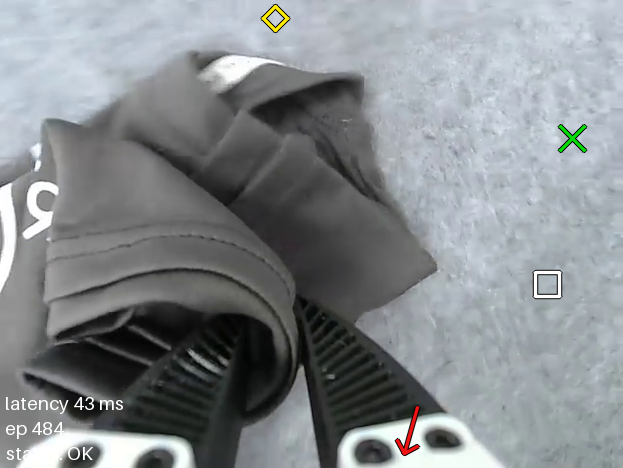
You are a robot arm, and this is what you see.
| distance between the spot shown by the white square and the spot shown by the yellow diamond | 7 inches. |
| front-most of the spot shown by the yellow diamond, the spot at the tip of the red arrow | The spot at the tip of the red arrow. |
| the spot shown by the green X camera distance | 8 inches. |
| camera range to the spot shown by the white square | 8 inches. |
